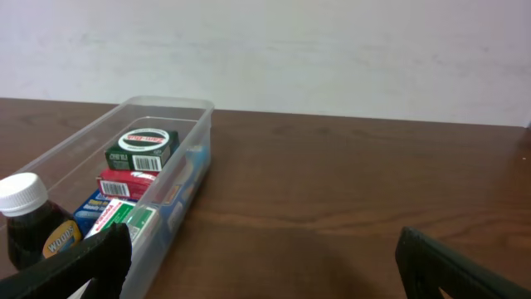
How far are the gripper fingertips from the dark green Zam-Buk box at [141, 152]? 23.3cm
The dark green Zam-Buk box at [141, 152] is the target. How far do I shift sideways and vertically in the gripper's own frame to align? left: 13.1cm and down: 5.2cm
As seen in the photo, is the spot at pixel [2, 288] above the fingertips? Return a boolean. false
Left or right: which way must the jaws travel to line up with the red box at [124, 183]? left
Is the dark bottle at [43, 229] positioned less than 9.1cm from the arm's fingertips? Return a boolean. false
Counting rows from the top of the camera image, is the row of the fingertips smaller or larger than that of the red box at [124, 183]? larger
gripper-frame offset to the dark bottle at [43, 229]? left: 17.2cm, down: 7.3cm and forward: 9.0cm
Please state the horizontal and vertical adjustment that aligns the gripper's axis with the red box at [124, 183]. left: 15.1cm and down: 8.5cm
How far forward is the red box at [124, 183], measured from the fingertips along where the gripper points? 17.6cm
